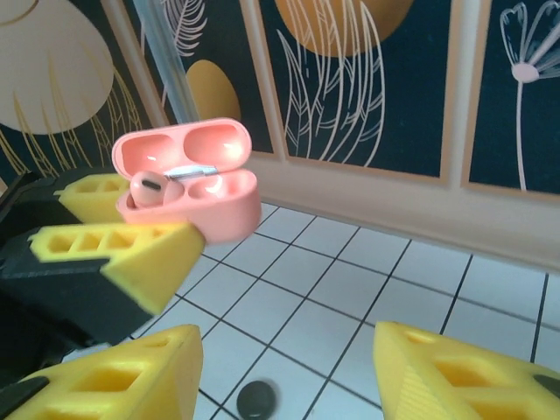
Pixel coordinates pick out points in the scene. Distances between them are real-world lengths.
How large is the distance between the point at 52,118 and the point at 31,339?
637mm

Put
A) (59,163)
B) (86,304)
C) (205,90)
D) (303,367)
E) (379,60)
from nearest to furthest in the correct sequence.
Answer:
(86,304) < (303,367) < (379,60) < (59,163) < (205,90)

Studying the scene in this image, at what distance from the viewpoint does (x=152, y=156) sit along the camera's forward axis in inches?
6.00

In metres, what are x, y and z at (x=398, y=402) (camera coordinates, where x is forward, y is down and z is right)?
(0.075, 0.042, 0.026)

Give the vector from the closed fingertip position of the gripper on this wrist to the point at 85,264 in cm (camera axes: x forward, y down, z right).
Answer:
(3.3, -1.6, -7.4)

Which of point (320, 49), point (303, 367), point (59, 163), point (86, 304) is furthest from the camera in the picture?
point (59, 163)

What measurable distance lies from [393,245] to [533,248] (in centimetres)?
20.8

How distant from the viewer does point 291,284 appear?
588 millimetres

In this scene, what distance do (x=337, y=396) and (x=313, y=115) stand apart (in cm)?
46.6

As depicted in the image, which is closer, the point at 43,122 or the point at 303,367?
the point at 303,367

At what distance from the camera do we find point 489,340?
1.438 ft

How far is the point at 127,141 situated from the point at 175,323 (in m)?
0.483

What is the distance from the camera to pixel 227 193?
14.6 centimetres

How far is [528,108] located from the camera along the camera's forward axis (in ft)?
1.435

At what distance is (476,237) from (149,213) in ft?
1.901

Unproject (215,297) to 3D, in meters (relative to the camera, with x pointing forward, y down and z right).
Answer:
(0.598, 0.146, -0.111)

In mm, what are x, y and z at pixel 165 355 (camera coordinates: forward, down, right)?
(72, 30, -24)

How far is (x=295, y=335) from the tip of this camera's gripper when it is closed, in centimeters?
43.7

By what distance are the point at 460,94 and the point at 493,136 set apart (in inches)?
3.00

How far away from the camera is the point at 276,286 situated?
591 millimetres

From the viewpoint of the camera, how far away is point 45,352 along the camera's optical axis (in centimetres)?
14.8

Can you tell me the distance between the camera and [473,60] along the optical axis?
0.444 meters

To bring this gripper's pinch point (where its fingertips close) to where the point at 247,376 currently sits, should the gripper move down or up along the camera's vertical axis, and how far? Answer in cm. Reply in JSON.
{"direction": "down", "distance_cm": 18.6}

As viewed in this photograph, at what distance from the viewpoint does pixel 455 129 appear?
0.506 meters

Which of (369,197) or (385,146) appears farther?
(369,197)

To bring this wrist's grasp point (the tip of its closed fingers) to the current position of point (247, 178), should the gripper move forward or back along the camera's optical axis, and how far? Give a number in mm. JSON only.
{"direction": "forward", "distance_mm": 55}

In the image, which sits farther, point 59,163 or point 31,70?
point 59,163
